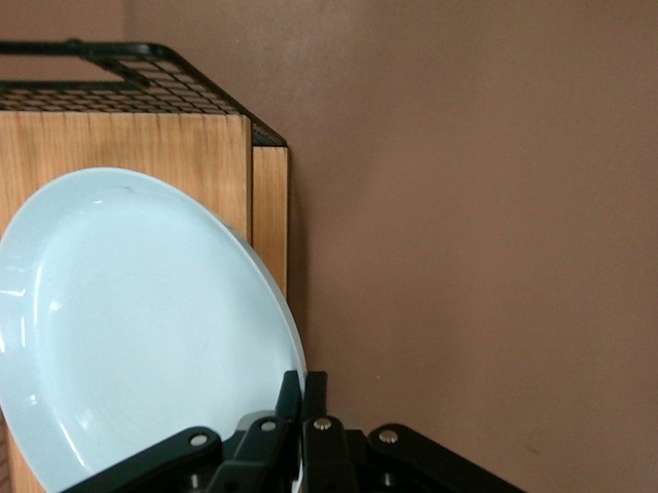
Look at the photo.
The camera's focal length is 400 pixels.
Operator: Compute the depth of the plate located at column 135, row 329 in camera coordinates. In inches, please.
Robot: 7.8 in
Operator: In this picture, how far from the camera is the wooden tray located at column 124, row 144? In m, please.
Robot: 0.211 m
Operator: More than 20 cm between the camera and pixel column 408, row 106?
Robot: yes
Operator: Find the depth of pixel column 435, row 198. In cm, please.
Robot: 37.1 cm
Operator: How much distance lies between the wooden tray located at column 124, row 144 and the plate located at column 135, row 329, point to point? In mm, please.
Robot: 98 mm
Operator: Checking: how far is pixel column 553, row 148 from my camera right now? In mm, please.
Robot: 360 mm
